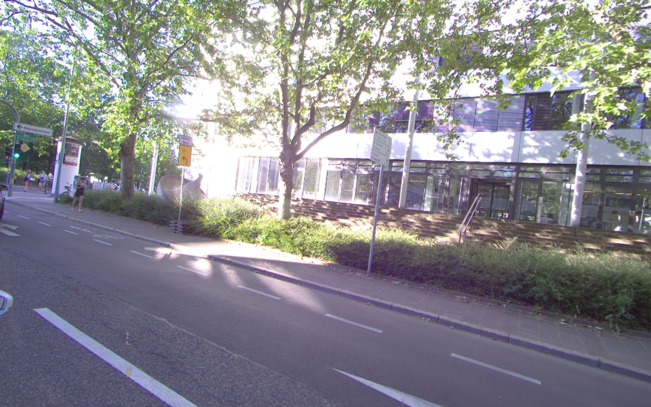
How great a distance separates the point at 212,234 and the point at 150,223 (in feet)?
13.6

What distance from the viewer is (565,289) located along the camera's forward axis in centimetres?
663

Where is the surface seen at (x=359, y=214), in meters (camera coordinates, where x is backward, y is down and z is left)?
(-17.71, 0.11, -1.70)

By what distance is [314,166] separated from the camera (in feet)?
116

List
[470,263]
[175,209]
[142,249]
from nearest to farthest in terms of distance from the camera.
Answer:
[470,263] < [142,249] < [175,209]

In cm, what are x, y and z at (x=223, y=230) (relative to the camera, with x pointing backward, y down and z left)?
(-1172, 61, 362)

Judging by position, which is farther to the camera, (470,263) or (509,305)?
(470,263)

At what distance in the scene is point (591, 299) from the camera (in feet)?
21.3

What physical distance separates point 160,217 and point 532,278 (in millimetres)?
13097

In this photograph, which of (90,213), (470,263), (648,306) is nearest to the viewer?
(648,306)

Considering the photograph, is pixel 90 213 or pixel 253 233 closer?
pixel 253 233

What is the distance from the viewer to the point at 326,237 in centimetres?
990

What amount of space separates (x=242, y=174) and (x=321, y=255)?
2291cm

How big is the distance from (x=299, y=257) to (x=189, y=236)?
469 cm

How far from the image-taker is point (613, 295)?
20.3 ft

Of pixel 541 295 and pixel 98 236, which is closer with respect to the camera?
pixel 541 295

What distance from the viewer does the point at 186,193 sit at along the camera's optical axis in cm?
1516

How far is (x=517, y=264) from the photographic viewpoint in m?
7.35

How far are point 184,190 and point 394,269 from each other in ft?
35.2

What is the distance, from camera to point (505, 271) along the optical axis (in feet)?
24.3

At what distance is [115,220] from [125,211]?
101 centimetres

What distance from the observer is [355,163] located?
28.4 meters

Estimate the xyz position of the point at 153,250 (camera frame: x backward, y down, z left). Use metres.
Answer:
(-9.18, 0.99, 4.78)
